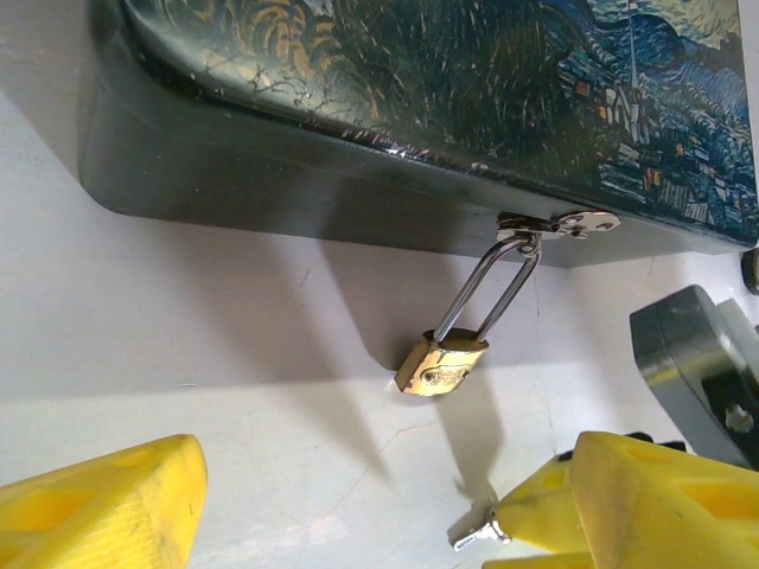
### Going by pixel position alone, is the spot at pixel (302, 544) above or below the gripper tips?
Below

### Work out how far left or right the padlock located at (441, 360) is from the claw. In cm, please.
Right: 2.0 centimeters

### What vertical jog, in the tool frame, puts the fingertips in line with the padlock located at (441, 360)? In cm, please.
Down: 2.7 centimeters

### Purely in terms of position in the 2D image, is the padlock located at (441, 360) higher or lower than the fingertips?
Higher

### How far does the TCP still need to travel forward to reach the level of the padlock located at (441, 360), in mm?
Around 72 millimeters

